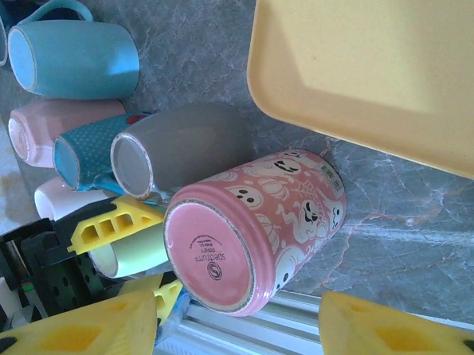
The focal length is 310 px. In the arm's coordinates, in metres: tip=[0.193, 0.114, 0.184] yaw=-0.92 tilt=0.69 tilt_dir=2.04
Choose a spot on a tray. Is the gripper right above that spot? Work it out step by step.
Tray: at (387, 76)
Going straight down, the gripper lands at: (391, 175)
Gap right in the image ≈ -0.011 m
Gap up in the image ≈ 0.066 m
Image right, in the arm's axes = (cos(yaw), sin(yaw)) = (cos(-0.92), sin(-0.92)) = (0.606, -0.796)
Image up, in the arm's axes = (-sin(yaw), cos(yaw)) = (0.796, 0.606)
Move = gap right × image right + gap up × image up = -0.011 × (0.606, -0.796) + 0.066 × (0.796, 0.606) = (0.046, 0.049) m
New position = tip + move = (0.193, 0.114) + (0.046, 0.049) = (0.239, 0.163) m
Distance to move = √(0.046² + 0.049²) = 0.067 m
Lined up (within 0.02 m)? 0.067 ≥ 0.02, so no
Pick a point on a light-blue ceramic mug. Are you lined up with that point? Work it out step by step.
Light-blue ceramic mug: at (63, 59)
Going straight down, the gripper lands at: (391, 175)
Gap right in the image ≈ -0.279 m
Gap up in the image ≈ 0.083 m
Image right, in the arm's axes = (cos(yaw), sin(yaw)) = (cos(-0.92), sin(-0.92)) = (0.606, -0.796)
Image up, in the arm's axes = (-sin(yaw), cos(yaw)) = (0.796, 0.606)
Move = gap right × image right + gap up × image up = -0.279 × (0.606, -0.796) + 0.083 × (0.796, 0.606) = (-0.103, 0.272) m
New position = tip + move = (0.193, 0.114) + (-0.103, 0.272) = (0.090, 0.386) m
Distance to move = √((-0.103)² + 0.272²) = 0.291 m
Lined up (within 0.02 m)? 0.291 ≥ 0.02, so no
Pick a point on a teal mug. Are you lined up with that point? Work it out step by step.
Teal mug: at (83, 165)
Going straight down, the gripper lands at: (391, 175)
Gap right in the image ≈ -0.235 m
Gap up in the image ≈ -0.010 m (measured in the arm's xy plane; from this camera angle, the point appears above the landing spot)
Image right, in the arm's axes = (cos(yaw), sin(yaw)) = (cos(-0.92), sin(-0.92)) = (0.606, -0.796)
Image up, in the arm's axes = (-sin(yaw), cos(yaw)) = (0.796, 0.606)
Move = gap right × image right + gap up × image up = -0.235 × (0.606, -0.796) + (-0.010) × (0.796, 0.606) = (-0.150, 0.181) m
New position = tip + move = (0.193, 0.114) + (-0.150, 0.181) = (0.043, 0.295) m
Distance to move = √((-0.150)² + 0.181²) = 0.235 m
Lined up (within 0.02 m)? 0.235 ≥ 0.02, so no
